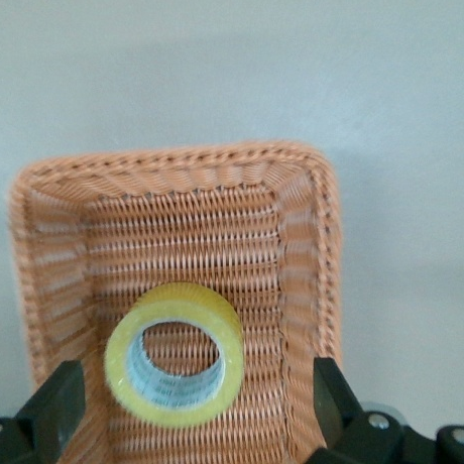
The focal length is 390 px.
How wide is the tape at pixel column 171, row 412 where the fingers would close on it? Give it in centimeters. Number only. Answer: 11.1
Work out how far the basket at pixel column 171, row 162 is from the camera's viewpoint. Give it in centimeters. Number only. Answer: 28.2
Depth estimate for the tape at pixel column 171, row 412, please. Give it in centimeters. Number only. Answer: 32.1
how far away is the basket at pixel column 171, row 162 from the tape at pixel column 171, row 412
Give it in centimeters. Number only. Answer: 20.4
